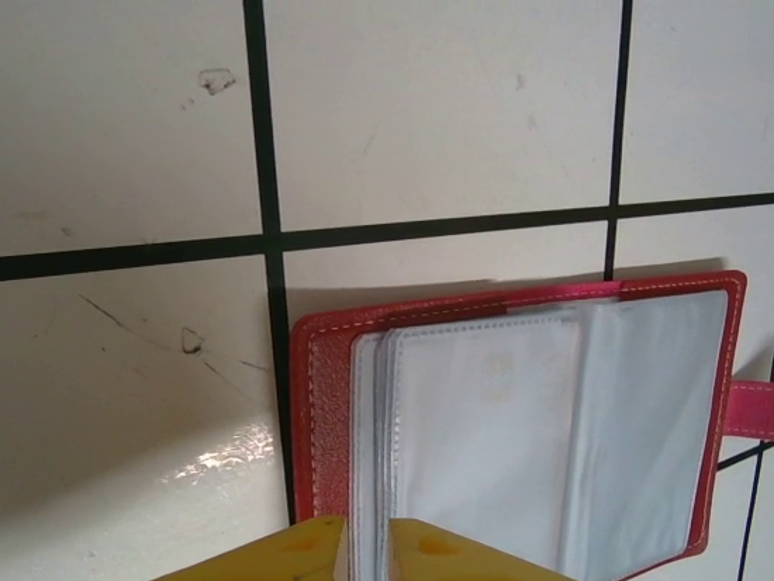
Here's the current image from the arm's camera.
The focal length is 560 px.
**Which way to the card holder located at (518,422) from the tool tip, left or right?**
Right.

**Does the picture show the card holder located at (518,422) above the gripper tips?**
Yes.

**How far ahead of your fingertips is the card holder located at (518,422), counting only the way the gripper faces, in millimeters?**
49 mm.

